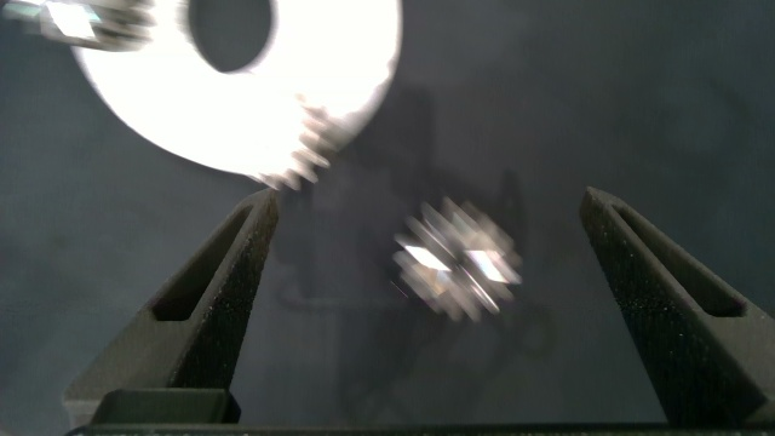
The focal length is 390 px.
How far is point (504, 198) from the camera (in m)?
0.204
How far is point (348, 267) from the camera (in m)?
0.213
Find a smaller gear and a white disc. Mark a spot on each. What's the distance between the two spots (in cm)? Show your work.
Smaller gear: at (458, 260), depth ≈ 21.2 cm
White disc: at (222, 119), depth ≈ 18.5 cm
Difference across the image ≈ 13.5 cm
Depth difference = 21.2 − 18.5 = 2.7 cm
Total distance = √(difference across the image² + depth difference²) = √(13.5² + 2.7²) = 13.8 cm
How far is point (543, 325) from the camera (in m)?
0.224
